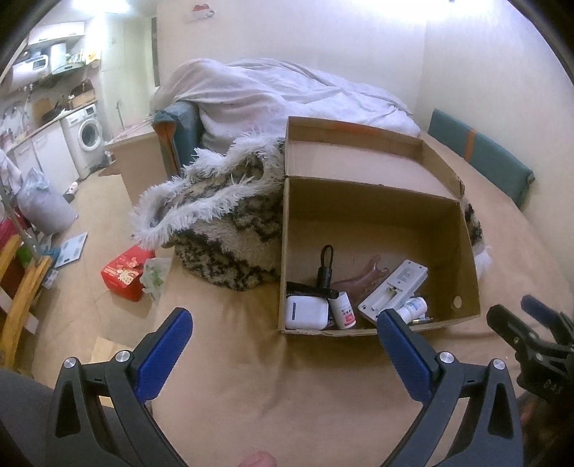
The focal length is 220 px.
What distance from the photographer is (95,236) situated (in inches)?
40.41

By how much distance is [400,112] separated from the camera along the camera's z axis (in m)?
1.08

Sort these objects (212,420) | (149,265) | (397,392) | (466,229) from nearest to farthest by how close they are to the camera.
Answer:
(212,420) < (397,392) < (466,229) < (149,265)

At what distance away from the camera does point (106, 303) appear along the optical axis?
730 millimetres

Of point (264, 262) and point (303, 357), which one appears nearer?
point (303, 357)

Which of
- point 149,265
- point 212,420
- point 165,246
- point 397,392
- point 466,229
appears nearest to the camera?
point 212,420

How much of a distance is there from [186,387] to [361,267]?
30.2 centimetres

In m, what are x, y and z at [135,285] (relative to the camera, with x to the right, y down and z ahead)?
(-0.602, 0.166, 0.732)

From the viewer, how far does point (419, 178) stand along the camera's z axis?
0.30 meters

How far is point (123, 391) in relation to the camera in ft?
0.15

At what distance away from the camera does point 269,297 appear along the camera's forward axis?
317mm

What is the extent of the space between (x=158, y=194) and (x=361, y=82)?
171.2 cm

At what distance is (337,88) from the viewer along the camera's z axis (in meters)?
0.99

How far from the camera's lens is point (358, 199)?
0.968ft

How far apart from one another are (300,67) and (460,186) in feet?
4.66

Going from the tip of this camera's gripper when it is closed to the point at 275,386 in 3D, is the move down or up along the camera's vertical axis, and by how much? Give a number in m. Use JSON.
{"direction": "down", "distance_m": 0.136}

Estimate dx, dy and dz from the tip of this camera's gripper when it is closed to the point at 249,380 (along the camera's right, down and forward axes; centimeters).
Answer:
(-4.3, 13.0, 9.9)

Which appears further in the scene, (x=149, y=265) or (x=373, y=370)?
(x=149, y=265)

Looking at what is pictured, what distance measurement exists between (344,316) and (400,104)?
1.64m

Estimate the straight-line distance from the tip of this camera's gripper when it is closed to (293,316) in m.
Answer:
0.14

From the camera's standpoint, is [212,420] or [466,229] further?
[466,229]

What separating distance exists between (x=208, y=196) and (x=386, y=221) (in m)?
0.30

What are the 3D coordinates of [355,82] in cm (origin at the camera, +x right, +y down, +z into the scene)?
(54.0, -124.2, 130.1)

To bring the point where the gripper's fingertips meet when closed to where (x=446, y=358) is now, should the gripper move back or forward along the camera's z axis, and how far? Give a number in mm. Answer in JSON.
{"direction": "back", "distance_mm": 71}

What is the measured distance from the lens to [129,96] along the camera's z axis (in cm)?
180.8

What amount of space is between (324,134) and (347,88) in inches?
48.46

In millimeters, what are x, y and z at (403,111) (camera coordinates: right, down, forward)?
(845, -945, 1199)
